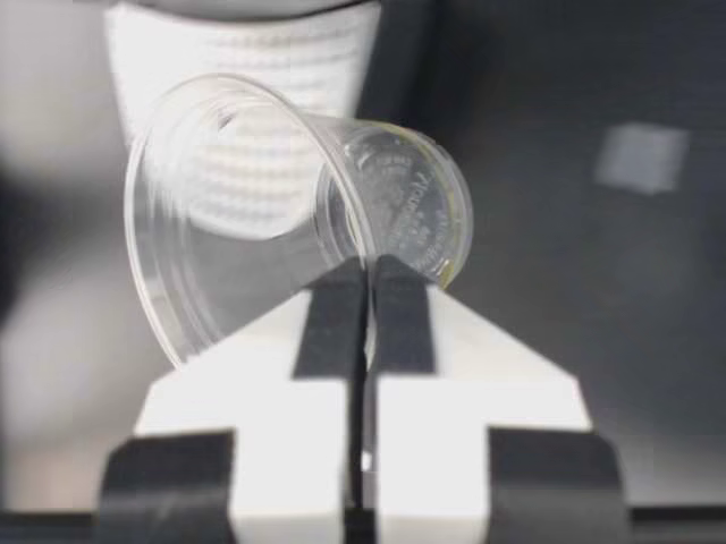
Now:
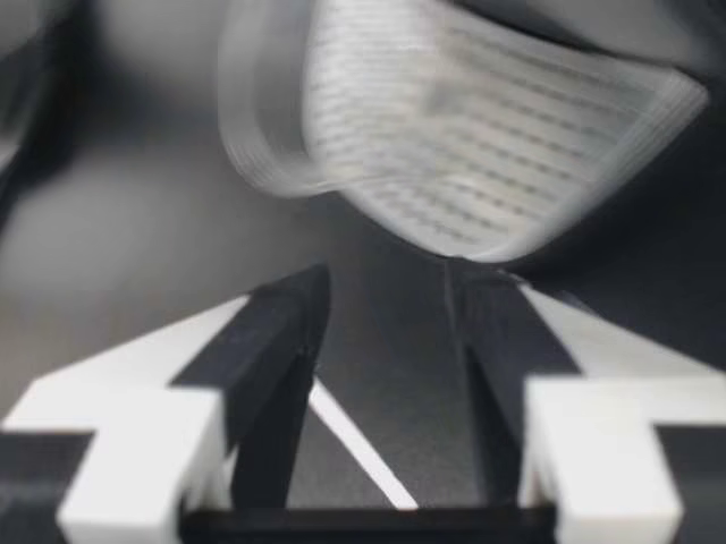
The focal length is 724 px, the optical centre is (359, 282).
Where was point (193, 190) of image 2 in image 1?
[110, 267]
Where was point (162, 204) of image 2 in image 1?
[94, 290]
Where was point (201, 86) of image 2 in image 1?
[80, 175]
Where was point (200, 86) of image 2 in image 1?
[80, 176]
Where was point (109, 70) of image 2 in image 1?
[15, 195]
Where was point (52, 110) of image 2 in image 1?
out of view
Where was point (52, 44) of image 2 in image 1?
out of view
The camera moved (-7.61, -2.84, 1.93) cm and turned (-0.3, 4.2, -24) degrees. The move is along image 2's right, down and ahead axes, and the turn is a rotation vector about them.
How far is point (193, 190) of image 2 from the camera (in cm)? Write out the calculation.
Match in image 1: (110, 267)
Lens distortion: small
Without the rotation = (110, 267) rotated by (0.3, -4.2, 24) degrees = (80, 149)
Disparity in x = 80 - 193 = -113 px
Pixels from centre = 80 - 359 = -279 px
Depth = (focal length · move right - pixels from centre · move ahead) / disparity = (724 · (-7.61) - (-279) · 1.93) / (-113) = (-5509.64 - (-538.47)) / (-113) = -4971.17 / (-113) = 44.0 cm
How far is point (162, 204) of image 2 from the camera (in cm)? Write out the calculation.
Match in image 1: (94, 290)
Lens distortion: small
Without the rotation = (94, 290) rotated by (0.3, -4.2, 24) degrees = (55, 164)
Disparity in x = 55 - 162 = -107 px
Pixels from centre = 55 - 359 = -304 px
Depth = (focal length · move right - pixels from centre · move ahead) / disparity = (724 · (-7.61) - (-304) · 1.93) / (-107) = (-5509.64 - (-586.72)) / (-107) = -4922.92 / (-107) = 46.0 cm
